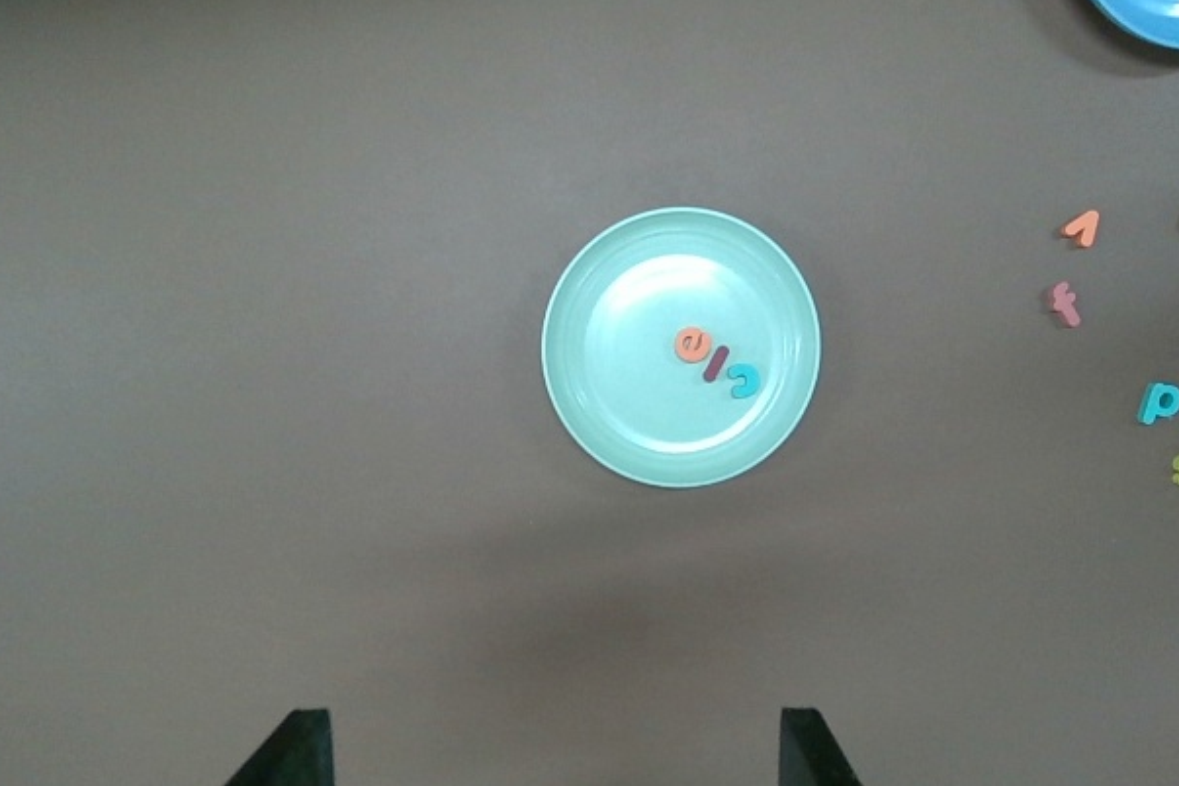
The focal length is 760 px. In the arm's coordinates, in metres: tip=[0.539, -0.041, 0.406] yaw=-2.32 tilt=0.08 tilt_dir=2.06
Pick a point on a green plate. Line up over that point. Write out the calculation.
Green plate: pixel (667, 272)
Going straight down, the gripper lands at: (606, 437)
Offset right in the image ≈ 0.047 m
Offset up in the image ≈ 0.119 m
Image right, in the arm's axes = (cos(yaw), sin(yaw)) = (cos(-2.32), sin(-2.32)) = (-0.681, -0.732)
Image up, in the arm's axes = (-sin(yaw), cos(yaw)) = (0.732, -0.681)
Move = offset right × image right + offset up × image up = 0.047 × (-0.681, -0.732) + 0.119 × (0.732, -0.681) = (0.055, -0.115) m
Target = tip + move = (0.539, -0.041) + (0.055, -0.115) = (0.594, -0.156) m
Length of the move = √(0.055² + (-0.115)²) = 0.127 m
Lined up to begin with (within 0.02 m)? 0.127 ≥ 0.02, so no
